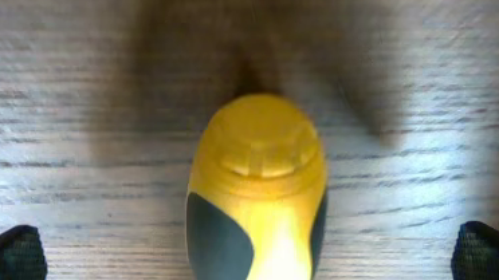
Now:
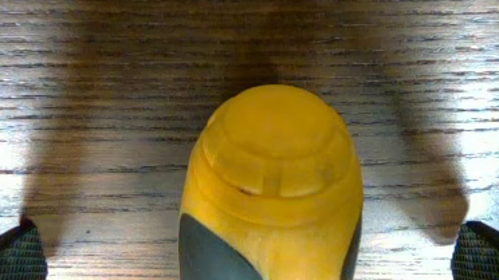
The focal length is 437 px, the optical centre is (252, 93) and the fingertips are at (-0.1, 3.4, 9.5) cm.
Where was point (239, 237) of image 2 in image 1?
[233, 207]
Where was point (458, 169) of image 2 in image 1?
[412, 162]
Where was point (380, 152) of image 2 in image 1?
[348, 148]
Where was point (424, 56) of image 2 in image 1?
[379, 72]
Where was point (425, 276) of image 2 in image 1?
[391, 254]
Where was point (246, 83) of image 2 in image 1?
[237, 93]
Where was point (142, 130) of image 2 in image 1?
[157, 131]
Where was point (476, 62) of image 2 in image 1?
[419, 76]
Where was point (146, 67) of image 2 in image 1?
[161, 81]
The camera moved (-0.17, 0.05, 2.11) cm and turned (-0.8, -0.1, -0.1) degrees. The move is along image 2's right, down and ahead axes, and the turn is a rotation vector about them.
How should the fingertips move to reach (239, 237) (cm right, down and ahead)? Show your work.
Same point in image 1: (233, 207)
Lens distortion: small
Corrected for the turn = (233, 207) rotated by (0.8, 0.1, 0.1) degrees = (234, 200)
Shift in y = 200 - 237 = -37 px
Pixels from centre = 200 - 93 = 107 px
Depth = (focal length · move down - pixels from centre · move ahead) / shift = (437 · 0.05 - 107 · 2.11) / (-37) = (21.85 - 225.77) / (-37) = -203.92 / (-37) = 5.5 cm
Right of the camera = (x - centre x) · depth / focal length = (239 - 252) · 5.5 / 437 = -0.2 cm
Down from the camera = (y - centre y) · depth / focal length = (237 - 93) · 5.5 / 437 = 1.8 cm
Offset = (right, down, depth) - fingertips = (-0.2, 1.8, 5.5) - (-0.1, 3.4, 9.5) = (-0.1, -1.6, -4.0) cm
Between the fingers? no
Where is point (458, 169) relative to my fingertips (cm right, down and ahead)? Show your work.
Same point in image 1: (412, 162)
Lens distortion: small
Corrected for the turn = (412, 162) rotated by (0.8, 0.1, 0.1) degrees = (412, 156)
Shift in x = 412 - 458 = -46 px
Pixels from centre = 412 - 252 = 160 px
Depth = (focal length · move right - pixels from centre · move ahead) / shift = (437 · (-0.17) - 160 · 2.11) / (-46) = (-74.29 - 337.6) / (-46) = -411.89 / (-46) = 9.0 cm
Right of the camera = (x - centre x) · depth / focal length = (458 - 252) · 9.0 / 437 = 4.2 cm
Down from the camera = (y - centre y) · depth / focal length = (169 - 93) · 9.0 / 437 = 1.6 cm
Offset = (right, down, depth) - fingertips = (4.2, 1.6, 9.0) - (-0.1, 3.4, 9.5) = (4.3, -1.8, -0.5) cm
Between the fingers? no
